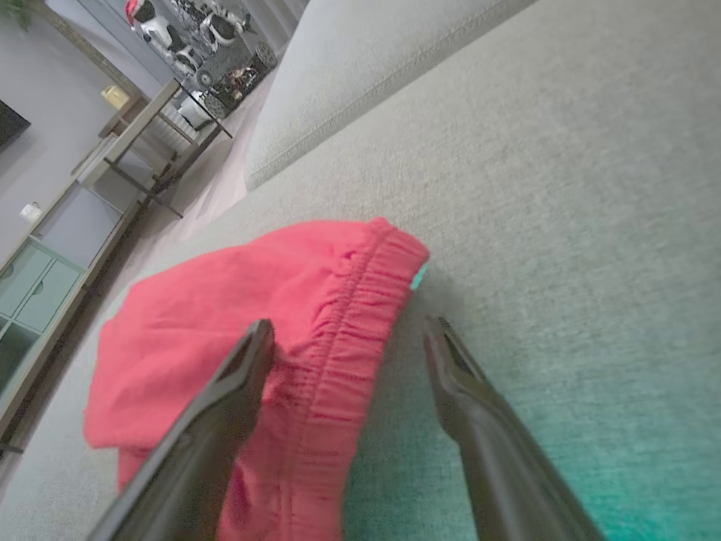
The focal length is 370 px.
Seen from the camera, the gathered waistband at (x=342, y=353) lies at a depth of 10.5 cm.
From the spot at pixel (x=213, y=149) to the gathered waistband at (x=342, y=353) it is 282.5 cm.
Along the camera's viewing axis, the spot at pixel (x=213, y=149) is 259.6 cm out.
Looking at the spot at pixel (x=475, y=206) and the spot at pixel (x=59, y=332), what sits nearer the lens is the spot at pixel (x=475, y=206).
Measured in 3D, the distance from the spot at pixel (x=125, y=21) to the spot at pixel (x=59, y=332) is 282.1 cm.
